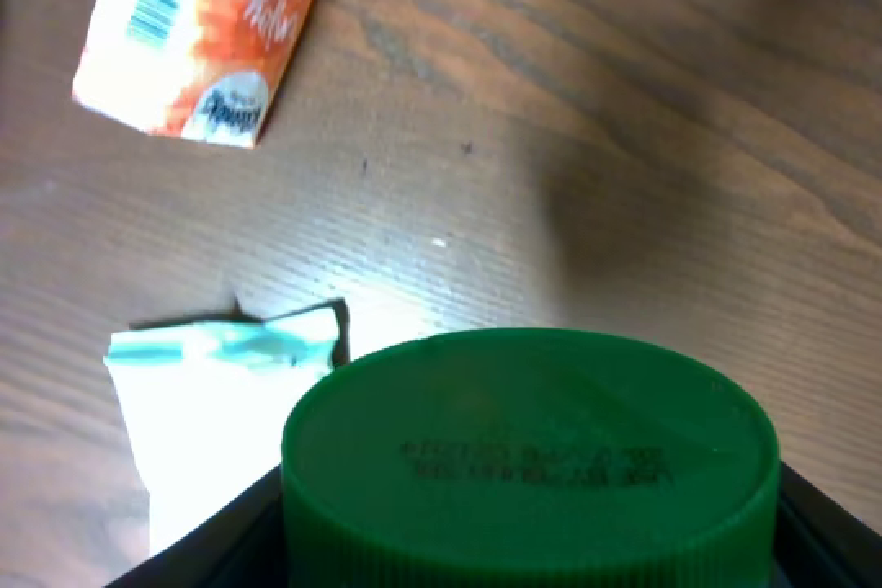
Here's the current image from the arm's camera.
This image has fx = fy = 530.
Q: After a 20 cm push forward along its pointing axis, is the end effector still shy of the printed barcode at pixel (151,25)? Answer yes or no.
A: no
Q: Does the printed barcode at pixel (151,25) appear on the left or right relative to the tool tip? Tell me briefly.
A: Left, that's it.
Q: The gripper should point straight at the green lid at pixel (543,458). How far must it move in each in-plane direction in cm? Tell me briefly.
A: Move 0.4 cm right and 2.5 cm up.
